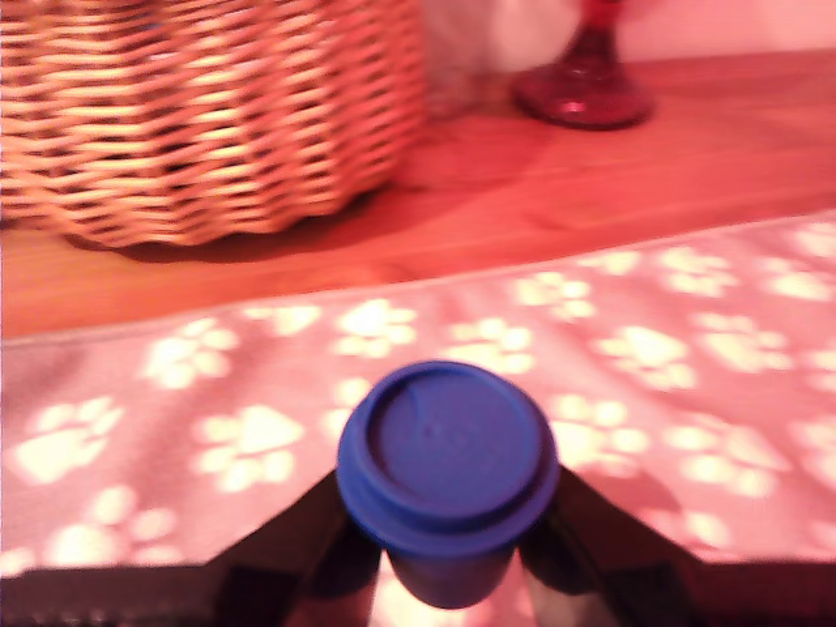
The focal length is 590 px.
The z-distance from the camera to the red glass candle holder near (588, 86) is 37.8 cm.
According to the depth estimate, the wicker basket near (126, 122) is 20.0 cm from the camera.
